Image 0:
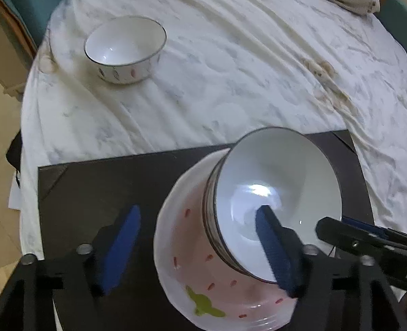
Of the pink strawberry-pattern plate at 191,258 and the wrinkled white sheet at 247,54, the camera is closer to the pink strawberry-pattern plate.
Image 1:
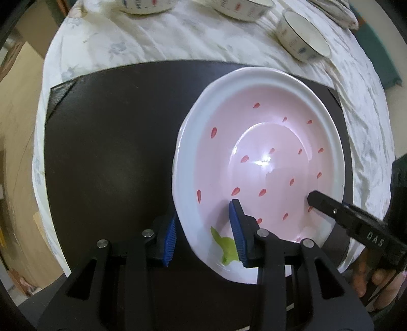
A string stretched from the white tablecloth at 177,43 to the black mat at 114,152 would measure 0.143 metres.
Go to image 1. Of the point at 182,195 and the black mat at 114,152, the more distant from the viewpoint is the black mat at 114,152.
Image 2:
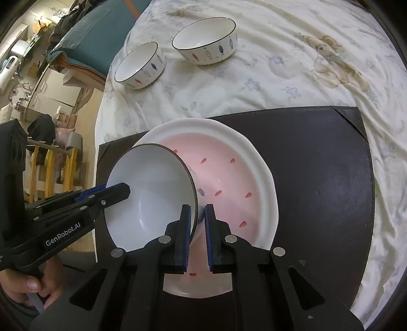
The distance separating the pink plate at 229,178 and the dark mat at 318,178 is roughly 0.103 metres.
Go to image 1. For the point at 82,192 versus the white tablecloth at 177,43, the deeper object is the white tablecloth at 177,43.
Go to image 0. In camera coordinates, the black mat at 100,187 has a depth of 0.212 metres.
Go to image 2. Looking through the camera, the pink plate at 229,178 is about 0.156 metres away.
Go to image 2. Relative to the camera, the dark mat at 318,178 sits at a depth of 0.135 metres.
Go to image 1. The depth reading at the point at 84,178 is 0.115 metres.
